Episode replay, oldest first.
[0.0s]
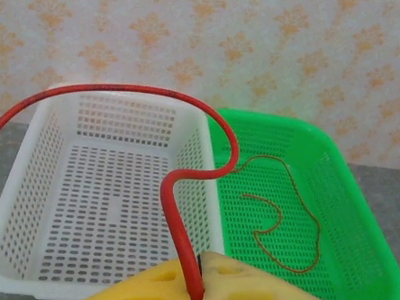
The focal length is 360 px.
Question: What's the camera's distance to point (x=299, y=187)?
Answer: Its depth is about 695mm.

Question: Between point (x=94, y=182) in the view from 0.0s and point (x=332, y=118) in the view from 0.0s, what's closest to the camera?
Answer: The nearer one is point (x=94, y=182) in the view from 0.0s.

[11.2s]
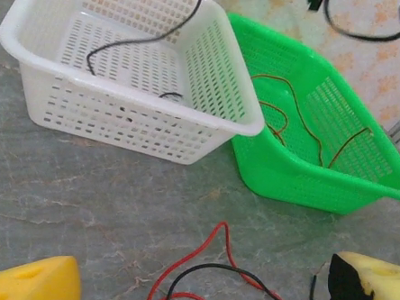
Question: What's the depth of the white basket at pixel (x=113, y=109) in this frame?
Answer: It's about 331mm away.

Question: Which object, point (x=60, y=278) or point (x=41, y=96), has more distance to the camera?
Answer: Point (x=41, y=96), it's more distant.

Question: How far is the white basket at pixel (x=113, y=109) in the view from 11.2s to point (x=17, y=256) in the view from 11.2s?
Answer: My estimate is 146mm.

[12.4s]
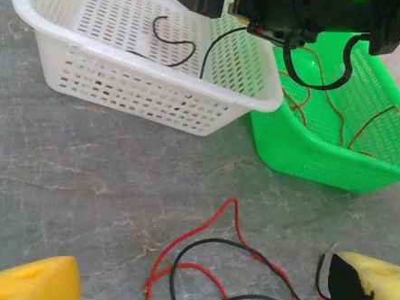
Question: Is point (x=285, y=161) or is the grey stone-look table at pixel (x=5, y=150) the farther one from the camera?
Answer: Point (x=285, y=161) is more distant.

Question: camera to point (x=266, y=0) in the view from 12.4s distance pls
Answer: Roughly 294mm from the viewpoint.

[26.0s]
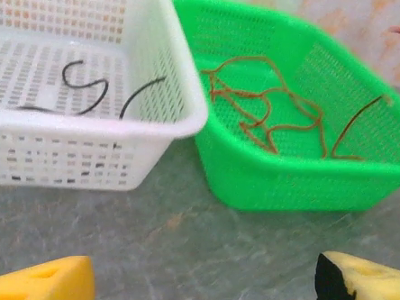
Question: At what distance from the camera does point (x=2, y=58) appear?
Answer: 423mm or so.

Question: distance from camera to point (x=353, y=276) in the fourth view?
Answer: The depth is 77mm.

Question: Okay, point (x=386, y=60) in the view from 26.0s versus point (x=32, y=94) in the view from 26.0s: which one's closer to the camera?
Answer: Point (x=32, y=94) in the view from 26.0s is nearer the lens.

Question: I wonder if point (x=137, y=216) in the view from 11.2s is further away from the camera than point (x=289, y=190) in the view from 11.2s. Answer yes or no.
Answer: no

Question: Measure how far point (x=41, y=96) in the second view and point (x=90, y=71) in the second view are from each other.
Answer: That's roughly 156mm.

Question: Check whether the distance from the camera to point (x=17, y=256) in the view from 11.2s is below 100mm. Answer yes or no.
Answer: no

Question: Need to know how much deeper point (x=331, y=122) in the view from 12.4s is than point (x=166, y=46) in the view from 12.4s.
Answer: That's about 91mm.

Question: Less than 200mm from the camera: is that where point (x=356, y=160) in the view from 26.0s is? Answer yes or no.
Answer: no

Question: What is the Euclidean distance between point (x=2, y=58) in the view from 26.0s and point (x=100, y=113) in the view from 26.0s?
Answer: It comes to 150mm.

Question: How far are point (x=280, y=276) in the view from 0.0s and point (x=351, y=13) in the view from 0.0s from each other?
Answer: Around 425mm.

